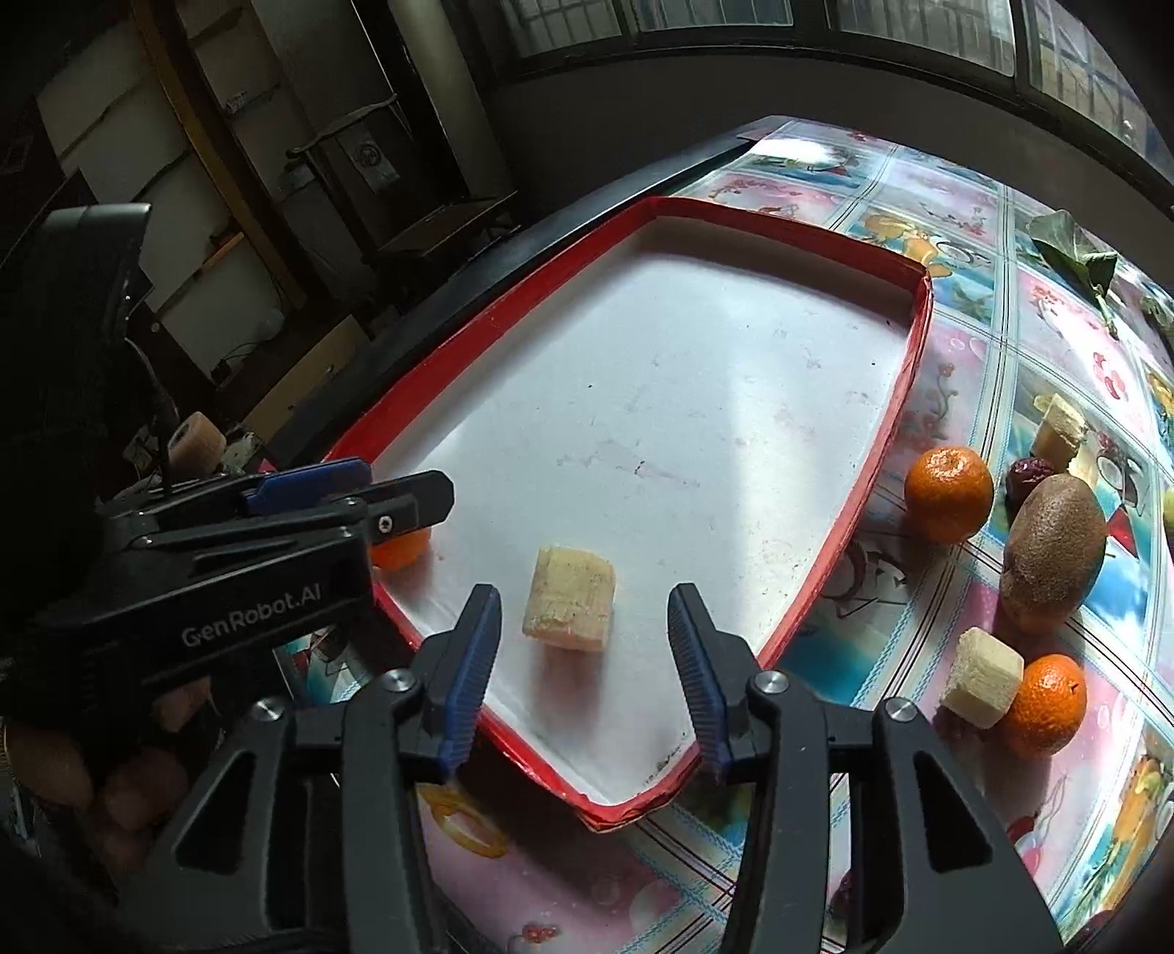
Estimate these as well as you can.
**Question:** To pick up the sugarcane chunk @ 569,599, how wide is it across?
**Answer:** roughly 25 millimetres

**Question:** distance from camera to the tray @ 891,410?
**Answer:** I'd say 138 millimetres.

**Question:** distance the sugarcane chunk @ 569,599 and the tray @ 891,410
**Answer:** Somewhere around 134 millimetres.

